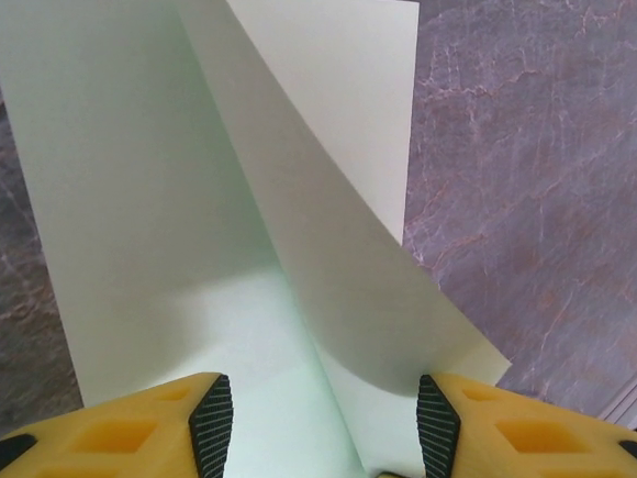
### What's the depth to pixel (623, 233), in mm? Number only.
282

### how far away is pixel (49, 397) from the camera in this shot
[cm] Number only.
8.5

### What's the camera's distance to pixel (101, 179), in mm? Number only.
79

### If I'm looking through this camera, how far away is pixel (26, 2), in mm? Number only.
65

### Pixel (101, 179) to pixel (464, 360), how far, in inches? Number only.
3.4

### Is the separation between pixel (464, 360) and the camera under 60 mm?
Nope

